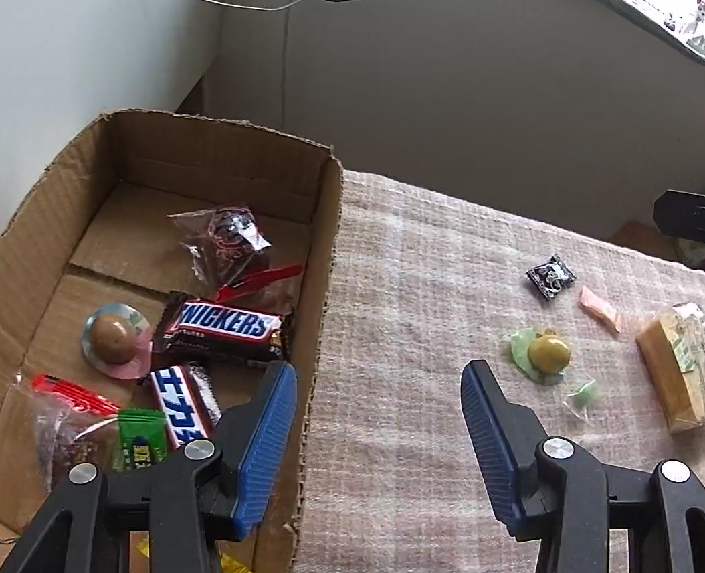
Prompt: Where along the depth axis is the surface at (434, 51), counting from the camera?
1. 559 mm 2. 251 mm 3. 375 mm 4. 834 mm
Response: 1. 559 mm

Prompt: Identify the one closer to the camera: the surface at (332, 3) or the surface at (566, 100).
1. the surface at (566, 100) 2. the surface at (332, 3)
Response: 2. the surface at (332, 3)

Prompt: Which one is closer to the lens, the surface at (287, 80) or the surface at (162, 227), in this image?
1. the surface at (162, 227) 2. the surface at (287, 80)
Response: 1. the surface at (162, 227)

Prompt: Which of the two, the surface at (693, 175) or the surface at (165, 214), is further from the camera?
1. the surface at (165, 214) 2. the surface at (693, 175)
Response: 2. the surface at (693, 175)

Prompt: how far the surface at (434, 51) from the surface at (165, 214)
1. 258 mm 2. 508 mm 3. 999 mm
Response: 2. 508 mm

